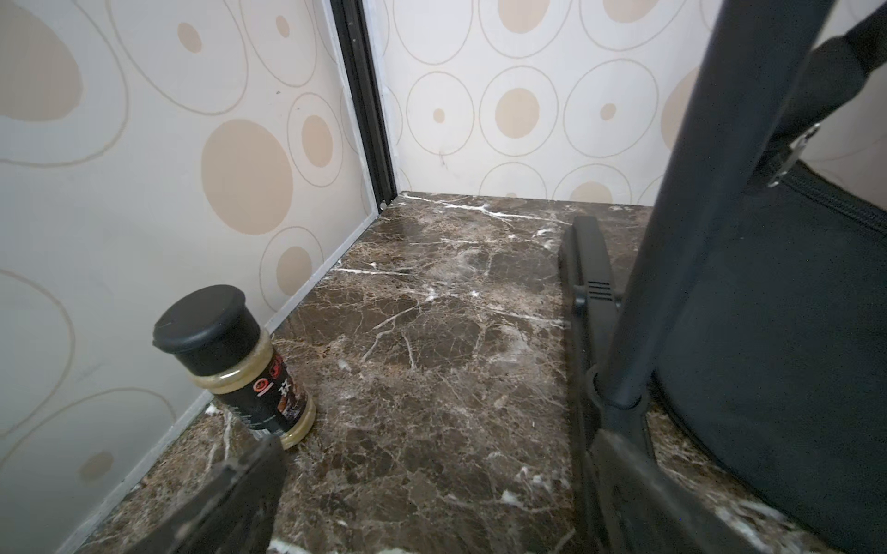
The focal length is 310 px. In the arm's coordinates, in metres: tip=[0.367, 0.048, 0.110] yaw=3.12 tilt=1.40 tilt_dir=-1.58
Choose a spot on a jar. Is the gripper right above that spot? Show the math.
Jar: at (236, 359)
Spot straight below the gripper: below the picture
Offset right in the picture ≈ -0.107 m
Offset up in the picture ≈ 0.059 m
Picture right, in the arm's axes = (cos(yaw), sin(yaw)) = (cos(3.12), sin(3.12)) = (-1.000, 0.022)
Picture up, in the arm's axes = (-sin(yaw), cos(yaw)) = (-0.022, -1.000)
Move = offset right × picture right + offset up × picture up = -0.107 × (-1.000, 0.022) + 0.059 × (-0.022, -1.000) = (0.106, -0.061) m
Target = tip + move = (0.367, 0.048) + (0.106, -0.061) = (0.473, -0.013) m
Distance to move = √(0.106² + (-0.061)²) = 0.122 m
Lined up (within 0.02 m)? 0.122 ≥ 0.02, so no
